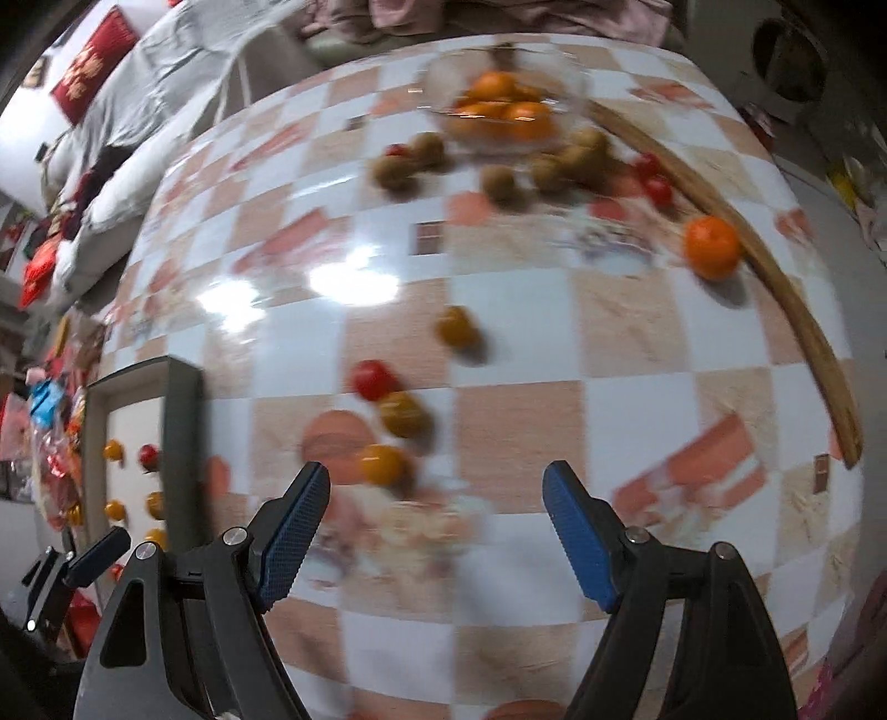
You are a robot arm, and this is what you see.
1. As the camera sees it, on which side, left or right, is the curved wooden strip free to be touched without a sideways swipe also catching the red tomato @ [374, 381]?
right
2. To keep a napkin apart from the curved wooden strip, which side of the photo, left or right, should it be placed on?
left
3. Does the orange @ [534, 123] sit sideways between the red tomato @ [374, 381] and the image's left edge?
no
